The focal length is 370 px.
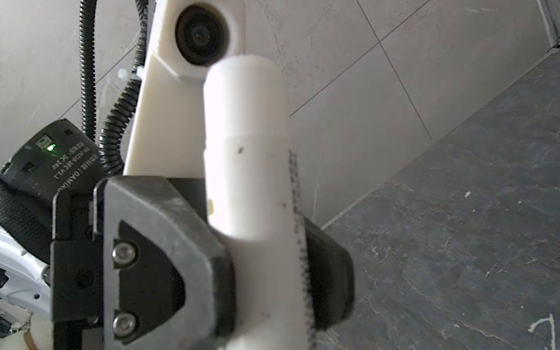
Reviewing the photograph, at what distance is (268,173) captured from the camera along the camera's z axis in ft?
0.294

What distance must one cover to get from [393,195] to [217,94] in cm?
57.0

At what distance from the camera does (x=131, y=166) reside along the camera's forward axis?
158mm

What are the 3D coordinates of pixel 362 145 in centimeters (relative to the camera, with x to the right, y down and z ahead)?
(15.9, -5.2, 73.0)

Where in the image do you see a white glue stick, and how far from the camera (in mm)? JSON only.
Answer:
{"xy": [250, 179], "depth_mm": 88}

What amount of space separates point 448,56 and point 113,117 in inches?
26.35

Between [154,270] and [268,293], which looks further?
[154,270]

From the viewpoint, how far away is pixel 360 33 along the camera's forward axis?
0.661 metres

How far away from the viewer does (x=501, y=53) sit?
0.703 meters

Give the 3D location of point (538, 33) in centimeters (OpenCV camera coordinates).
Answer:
(47.6, -24.3, 69.9)

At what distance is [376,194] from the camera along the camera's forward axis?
661 millimetres

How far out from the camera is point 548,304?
354mm

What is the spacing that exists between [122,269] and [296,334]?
0.067 meters

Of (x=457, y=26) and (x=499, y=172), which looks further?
(x=457, y=26)

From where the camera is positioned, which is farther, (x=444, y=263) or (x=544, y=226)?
(x=444, y=263)

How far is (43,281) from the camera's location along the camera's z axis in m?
0.306

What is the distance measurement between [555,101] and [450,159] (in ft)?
0.516

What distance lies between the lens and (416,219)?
553 millimetres
